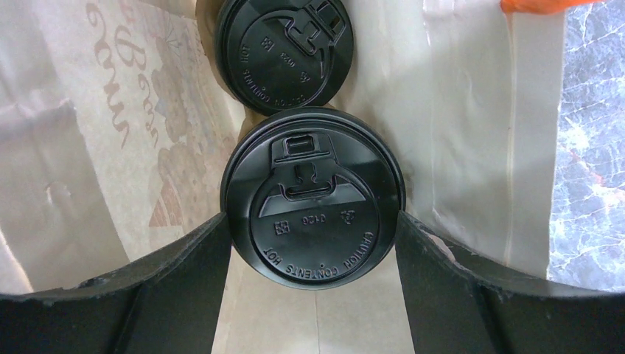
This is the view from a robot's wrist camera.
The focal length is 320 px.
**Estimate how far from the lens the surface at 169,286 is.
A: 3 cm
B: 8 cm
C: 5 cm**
B

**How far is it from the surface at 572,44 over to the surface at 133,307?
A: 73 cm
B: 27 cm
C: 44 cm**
B

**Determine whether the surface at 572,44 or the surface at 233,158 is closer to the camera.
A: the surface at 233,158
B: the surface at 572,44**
A

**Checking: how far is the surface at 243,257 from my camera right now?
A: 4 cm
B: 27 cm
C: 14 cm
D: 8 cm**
C

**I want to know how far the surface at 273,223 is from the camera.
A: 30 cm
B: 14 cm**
B

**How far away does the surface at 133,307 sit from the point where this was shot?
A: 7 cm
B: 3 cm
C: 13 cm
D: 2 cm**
A

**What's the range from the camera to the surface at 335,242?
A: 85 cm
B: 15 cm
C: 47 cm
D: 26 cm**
B

